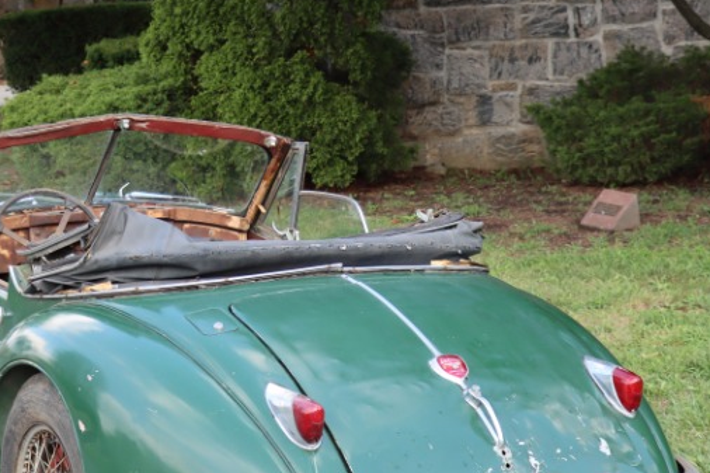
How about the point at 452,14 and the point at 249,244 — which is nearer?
the point at 249,244

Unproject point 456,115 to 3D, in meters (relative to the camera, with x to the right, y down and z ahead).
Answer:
(0.90, -1.07, 13.32)

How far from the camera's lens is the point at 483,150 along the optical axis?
1326 centimetres

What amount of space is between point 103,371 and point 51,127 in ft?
4.82

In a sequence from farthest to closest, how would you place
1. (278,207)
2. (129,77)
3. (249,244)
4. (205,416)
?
(129,77) > (278,207) > (249,244) > (205,416)

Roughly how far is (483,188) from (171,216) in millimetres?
7108

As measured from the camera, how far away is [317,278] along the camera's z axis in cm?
444

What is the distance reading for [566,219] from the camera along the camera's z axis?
10611mm

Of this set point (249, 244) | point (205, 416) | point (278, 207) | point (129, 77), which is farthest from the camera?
point (129, 77)

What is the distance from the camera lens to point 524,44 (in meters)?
13.0

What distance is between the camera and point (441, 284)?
4.55 metres

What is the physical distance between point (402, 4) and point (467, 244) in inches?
346

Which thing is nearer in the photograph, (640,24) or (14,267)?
(14,267)

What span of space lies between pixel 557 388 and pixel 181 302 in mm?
1080

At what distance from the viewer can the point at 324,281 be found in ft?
14.5

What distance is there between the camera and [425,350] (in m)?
4.05

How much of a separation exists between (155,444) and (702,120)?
8.56 m

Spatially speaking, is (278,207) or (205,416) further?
(278,207)

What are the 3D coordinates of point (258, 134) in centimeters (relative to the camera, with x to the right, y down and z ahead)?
(-35, -38, 542)

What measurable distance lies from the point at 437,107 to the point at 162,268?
916cm

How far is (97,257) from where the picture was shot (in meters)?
4.42

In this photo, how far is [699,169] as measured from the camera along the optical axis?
38.7 ft

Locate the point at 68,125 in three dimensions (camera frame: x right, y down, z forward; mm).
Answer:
(-1014, -394, 5168)
